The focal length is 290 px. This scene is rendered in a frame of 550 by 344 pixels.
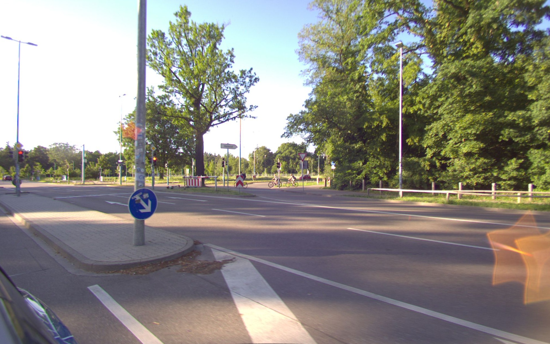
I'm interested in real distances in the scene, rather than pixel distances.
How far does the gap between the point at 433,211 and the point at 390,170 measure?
38.7ft

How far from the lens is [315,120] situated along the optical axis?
23001 millimetres

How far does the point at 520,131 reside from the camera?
16.6 metres

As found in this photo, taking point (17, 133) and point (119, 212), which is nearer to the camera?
point (119, 212)

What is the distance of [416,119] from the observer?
21.8 meters

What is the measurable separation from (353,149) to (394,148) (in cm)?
330

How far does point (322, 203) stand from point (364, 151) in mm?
12456

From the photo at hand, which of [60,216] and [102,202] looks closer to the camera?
[60,216]

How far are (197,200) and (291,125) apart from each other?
1347cm

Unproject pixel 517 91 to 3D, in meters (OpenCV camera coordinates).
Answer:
(14.68, -4.59, 16.98)

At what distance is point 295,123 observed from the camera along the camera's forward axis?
23.9 m

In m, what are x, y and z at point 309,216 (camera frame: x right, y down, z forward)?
(1.30, 1.47, 9.55)

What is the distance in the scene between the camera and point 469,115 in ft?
57.5

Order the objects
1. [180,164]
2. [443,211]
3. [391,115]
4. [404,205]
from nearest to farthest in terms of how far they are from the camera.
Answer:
[443,211], [404,205], [391,115], [180,164]

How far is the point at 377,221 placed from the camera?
8.44m

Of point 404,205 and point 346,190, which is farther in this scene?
point 346,190

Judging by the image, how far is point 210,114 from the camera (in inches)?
1086

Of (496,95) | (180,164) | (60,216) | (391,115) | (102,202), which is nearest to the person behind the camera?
(60,216)

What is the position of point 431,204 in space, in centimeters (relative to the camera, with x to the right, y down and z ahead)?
(755, 154, 1344)

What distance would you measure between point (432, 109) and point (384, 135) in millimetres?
3651

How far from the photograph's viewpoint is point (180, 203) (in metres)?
14.2

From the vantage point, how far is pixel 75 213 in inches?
402

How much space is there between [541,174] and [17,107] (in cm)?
3708
